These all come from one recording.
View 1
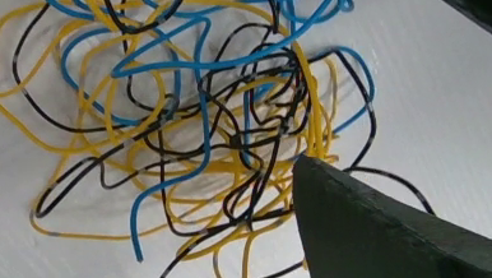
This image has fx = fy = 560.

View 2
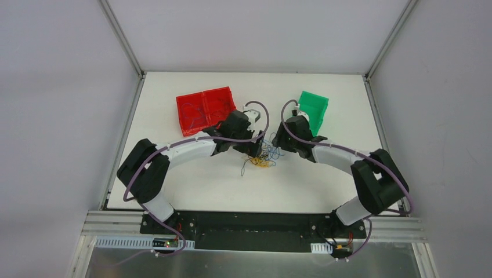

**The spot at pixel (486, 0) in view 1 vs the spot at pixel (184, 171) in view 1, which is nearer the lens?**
spot at pixel (486, 0) in view 1

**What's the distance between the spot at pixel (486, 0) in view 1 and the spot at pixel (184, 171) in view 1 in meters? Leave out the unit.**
0.118

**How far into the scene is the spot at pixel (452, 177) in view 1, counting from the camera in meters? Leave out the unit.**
0.268

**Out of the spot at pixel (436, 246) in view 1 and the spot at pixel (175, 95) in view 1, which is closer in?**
spot at pixel (436, 246) in view 1

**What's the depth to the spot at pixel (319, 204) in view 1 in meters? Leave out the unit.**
0.135

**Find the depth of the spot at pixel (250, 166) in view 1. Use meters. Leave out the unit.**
0.221

